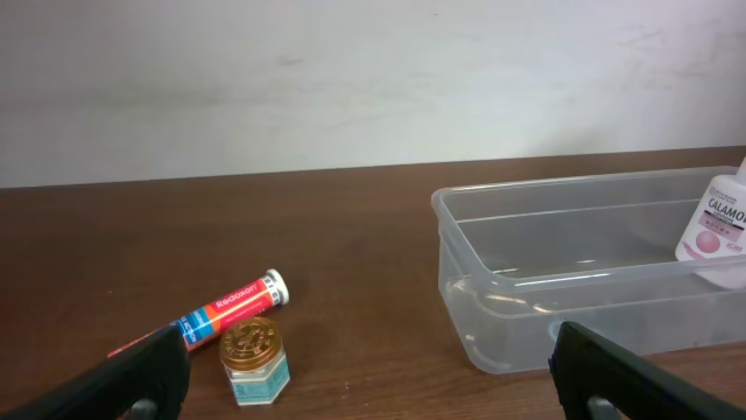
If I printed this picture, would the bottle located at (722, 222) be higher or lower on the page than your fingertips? higher
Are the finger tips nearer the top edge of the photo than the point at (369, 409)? yes
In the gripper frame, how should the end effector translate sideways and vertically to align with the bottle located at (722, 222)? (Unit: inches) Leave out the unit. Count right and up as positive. [12.2, -3.3]
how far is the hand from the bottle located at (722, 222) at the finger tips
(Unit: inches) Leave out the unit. 15.5
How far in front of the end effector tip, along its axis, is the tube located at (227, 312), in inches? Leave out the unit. 6.7
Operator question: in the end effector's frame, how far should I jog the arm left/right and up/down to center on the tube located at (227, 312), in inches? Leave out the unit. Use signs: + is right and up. [-4.7, -5.4]
